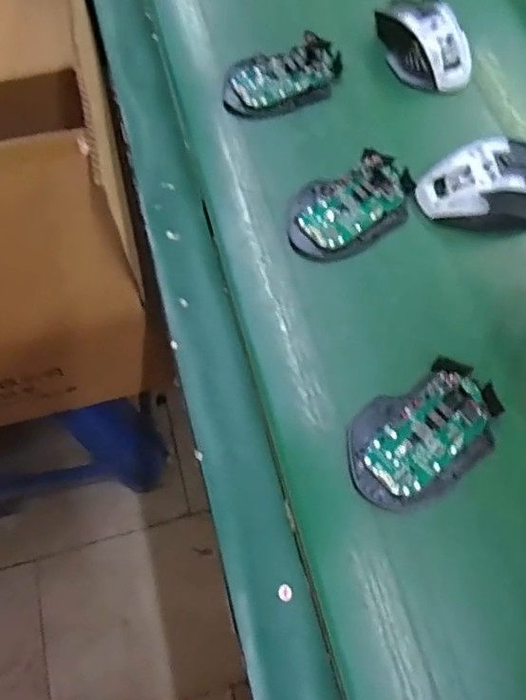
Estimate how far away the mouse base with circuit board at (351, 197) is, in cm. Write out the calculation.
Edge pixels: (290, 244), (408, 172)
True size ≈ 11.5 cm
Size in pixels = √((408 - 290)² + (244 - 172)²) = 138 px
Focal length ≈ 560 px
Distance from the camera = focal length · true size / size in pixels = 560 · 11.5 / 138 = 46.7 cm
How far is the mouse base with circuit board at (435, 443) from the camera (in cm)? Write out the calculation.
Edge pixels: (352, 484), (494, 391)
True size ≈ 11.7 cm
Size in pixels = √((494 - 352)² + (484 - 391)²) = 170 px
Distance from the camera = focal length · true size / size in pixels = 560 · 11.7 / 170 = 38.5 cm
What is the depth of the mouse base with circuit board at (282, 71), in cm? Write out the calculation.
Edge pixels: (224, 105), (341, 53)
True size ≈ 12.0 cm
Size in pixels = √((341 - 224)² + (105 - 53)²) = 128 px
Distance from the camera = focal length · true size / size in pixels = 560 · 12.0 / 128 = 52.5 cm
